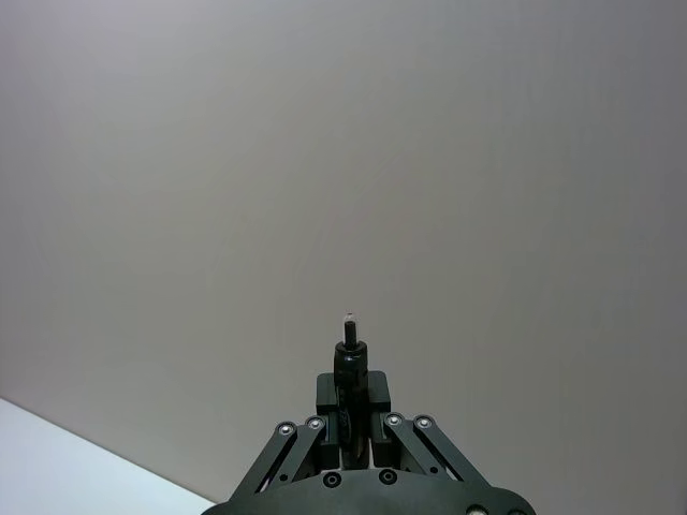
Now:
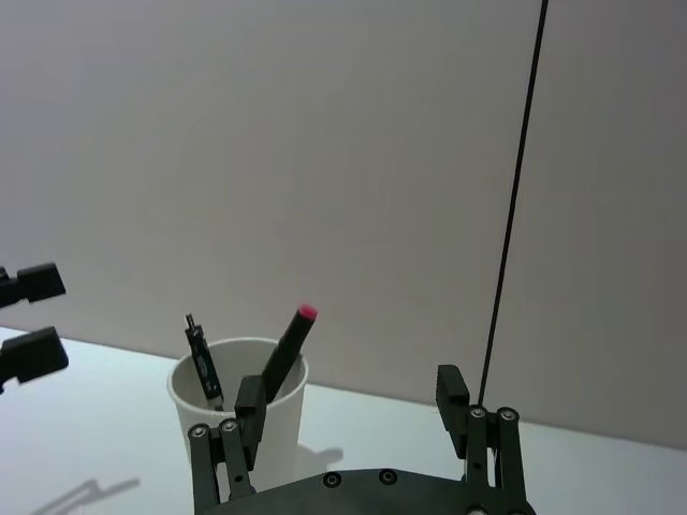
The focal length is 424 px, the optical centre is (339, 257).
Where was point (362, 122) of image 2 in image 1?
[493, 320]
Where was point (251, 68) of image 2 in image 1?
[371, 254]
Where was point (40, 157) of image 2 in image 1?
[176, 313]
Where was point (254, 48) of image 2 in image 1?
[375, 236]
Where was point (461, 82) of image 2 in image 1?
[622, 287]
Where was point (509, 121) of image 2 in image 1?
out of view
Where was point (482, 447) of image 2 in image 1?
on the gripper
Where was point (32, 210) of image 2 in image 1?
[165, 358]
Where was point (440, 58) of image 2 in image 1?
[593, 259]
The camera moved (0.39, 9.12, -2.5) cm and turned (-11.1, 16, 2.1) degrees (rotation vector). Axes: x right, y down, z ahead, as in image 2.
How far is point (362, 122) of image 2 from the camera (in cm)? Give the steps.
Match in image 1: (493, 320)
Lens distortion: small
Corrected for the turn = (493, 320) rotated by (11.1, -16, -2.1) degrees = (368, 232)
Disparity in y = 232 - 122 = 110 px
Pixels from centre = 232 - 257 = -25 px
Depth = (focal length × move down - pixels from centre × move ahead) / disparity = (424 × 9.12 - (-25) × (-2.5)) / 110 = (3866.88 - 62.5) / 110 = 3804.38 / 110 = 34.6 cm
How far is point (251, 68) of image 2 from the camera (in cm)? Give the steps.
Match in image 1: (371, 254)
Lens distortion: small
Corrected for the turn = (371, 254) rotated by (11.1, -16, -2.1) degrees = (249, 170)
Disparity in y = 170 - 68 = 102 px
Pixels from centre = 170 - 257 = -87 px
Depth = (focal length × move down - pixels from centre × move ahead) / disparity = (424 × 9.12 - (-87) × (-2.5)) / 102 = (3866.88 - 217.5) / 102 = 3649.38 / 102 = 35.8 cm
